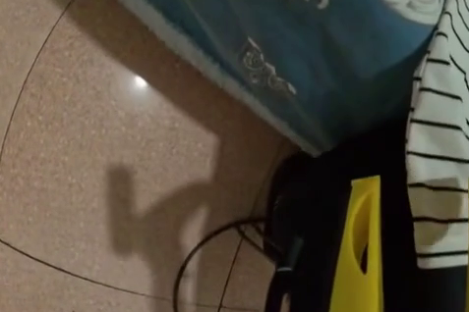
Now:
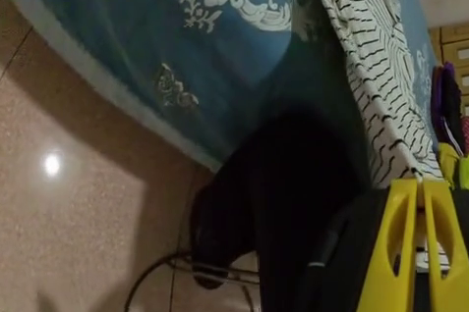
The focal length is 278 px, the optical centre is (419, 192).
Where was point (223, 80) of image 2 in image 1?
[335, 76]
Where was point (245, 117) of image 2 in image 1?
[357, 121]
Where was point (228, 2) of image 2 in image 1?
out of view
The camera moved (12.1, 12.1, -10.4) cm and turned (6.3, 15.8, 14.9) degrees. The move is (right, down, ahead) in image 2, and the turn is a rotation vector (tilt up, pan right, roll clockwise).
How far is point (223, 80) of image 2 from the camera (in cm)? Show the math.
In image 1: (335, 76)
Lens distortion: too large to triangulate
Depth by eye ≈ 37.3 cm
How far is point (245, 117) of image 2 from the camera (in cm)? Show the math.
In image 1: (357, 121)
Lens distortion: too large to triangulate
Depth by eye ≈ 45.9 cm
